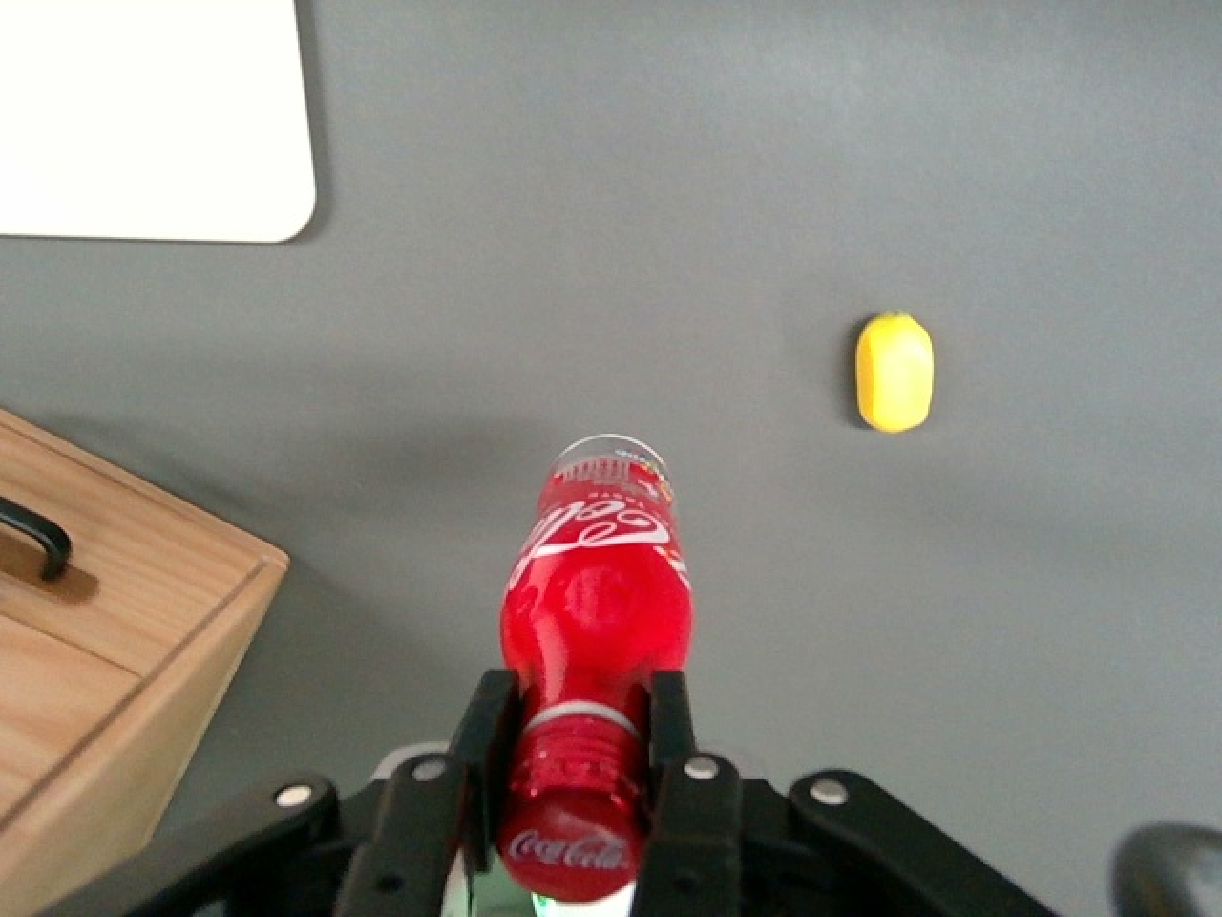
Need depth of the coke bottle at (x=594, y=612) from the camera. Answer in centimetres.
Approximately 16.7 centimetres
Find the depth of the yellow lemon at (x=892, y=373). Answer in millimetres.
Approximately 482 millimetres
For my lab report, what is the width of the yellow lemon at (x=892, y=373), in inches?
Approximately 2.1 inches
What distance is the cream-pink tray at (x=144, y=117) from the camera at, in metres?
Approximately 0.462 metres
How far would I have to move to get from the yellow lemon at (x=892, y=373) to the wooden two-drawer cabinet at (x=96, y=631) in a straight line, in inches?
Approximately 20.2 inches
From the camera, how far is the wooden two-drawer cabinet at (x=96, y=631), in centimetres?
Approximately 42.5 centimetres
